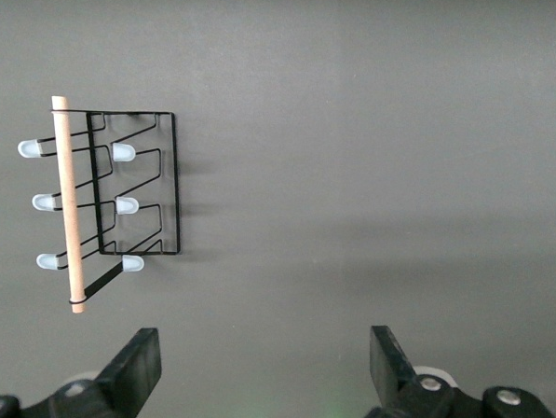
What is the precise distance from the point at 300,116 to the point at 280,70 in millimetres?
72

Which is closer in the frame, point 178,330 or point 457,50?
point 457,50

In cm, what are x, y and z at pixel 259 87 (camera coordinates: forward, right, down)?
(54.1, -2.8, -18.1)

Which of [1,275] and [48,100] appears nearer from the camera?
[48,100]

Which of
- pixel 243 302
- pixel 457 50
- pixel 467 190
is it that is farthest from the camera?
pixel 243 302

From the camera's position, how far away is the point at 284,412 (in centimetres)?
65.6

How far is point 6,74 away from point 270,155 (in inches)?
16.40

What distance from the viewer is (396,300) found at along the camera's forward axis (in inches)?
23.62

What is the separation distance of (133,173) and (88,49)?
0.189 metres

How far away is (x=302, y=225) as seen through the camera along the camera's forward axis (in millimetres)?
581

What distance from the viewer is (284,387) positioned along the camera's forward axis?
64.5cm

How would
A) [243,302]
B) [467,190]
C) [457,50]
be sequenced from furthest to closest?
[243,302] → [467,190] → [457,50]

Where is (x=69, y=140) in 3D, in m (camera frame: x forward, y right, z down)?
(0.401, -0.229, -0.075)

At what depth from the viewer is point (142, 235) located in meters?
0.599

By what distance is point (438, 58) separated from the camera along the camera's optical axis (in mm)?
519

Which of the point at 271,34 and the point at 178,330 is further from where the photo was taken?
the point at 178,330

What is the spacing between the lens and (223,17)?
0.523 m

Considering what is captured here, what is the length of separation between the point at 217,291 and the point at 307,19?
0.447 meters

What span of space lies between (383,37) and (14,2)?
0.534 metres

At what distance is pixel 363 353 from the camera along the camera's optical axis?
0.623 m

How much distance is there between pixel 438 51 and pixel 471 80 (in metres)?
0.066

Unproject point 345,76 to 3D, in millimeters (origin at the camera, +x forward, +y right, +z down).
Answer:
(531, 100, -196)

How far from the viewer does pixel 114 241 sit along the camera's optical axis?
0.601 metres
